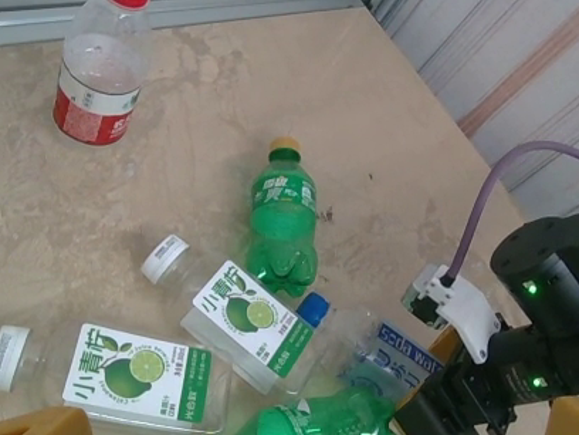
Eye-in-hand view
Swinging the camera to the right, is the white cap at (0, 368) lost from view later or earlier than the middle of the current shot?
earlier
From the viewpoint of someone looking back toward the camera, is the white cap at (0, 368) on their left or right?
right
